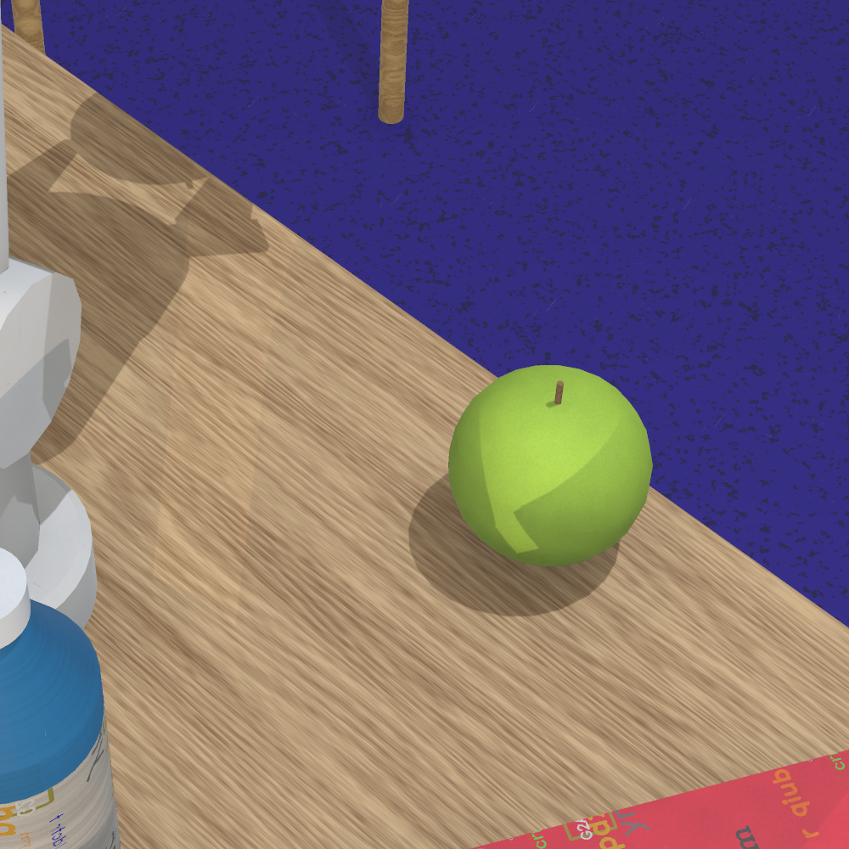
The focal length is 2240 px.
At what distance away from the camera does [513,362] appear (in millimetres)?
2220

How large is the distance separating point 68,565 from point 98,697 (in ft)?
0.44

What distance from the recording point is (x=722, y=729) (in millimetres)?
808

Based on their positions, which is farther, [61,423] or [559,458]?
[61,423]

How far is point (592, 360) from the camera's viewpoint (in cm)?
222.6

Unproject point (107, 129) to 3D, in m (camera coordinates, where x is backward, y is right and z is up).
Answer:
(-1.012, -0.143, 0.133)

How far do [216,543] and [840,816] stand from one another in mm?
256

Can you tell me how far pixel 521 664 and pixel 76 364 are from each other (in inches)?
9.02

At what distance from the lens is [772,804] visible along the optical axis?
2.501 feet

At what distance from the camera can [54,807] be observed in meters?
0.68

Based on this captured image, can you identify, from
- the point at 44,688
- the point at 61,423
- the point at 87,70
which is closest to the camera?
the point at 44,688

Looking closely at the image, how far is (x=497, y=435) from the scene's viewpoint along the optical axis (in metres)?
0.81

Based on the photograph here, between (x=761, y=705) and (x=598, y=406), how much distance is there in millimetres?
124

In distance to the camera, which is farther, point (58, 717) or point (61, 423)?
point (61, 423)

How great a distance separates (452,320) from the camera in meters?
2.25

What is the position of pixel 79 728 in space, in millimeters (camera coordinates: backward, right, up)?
(-665, -102, -90)

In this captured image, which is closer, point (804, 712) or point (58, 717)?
point (58, 717)

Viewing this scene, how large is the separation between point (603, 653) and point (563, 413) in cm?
9.1

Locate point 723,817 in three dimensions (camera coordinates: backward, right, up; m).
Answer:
(-0.758, 0.101, -0.133)

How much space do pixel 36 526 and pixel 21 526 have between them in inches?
0.72

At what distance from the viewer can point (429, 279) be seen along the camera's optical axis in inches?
90.27

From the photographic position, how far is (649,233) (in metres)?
2.35

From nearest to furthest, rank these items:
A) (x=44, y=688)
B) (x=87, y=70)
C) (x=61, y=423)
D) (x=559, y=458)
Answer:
(x=44, y=688)
(x=559, y=458)
(x=61, y=423)
(x=87, y=70)
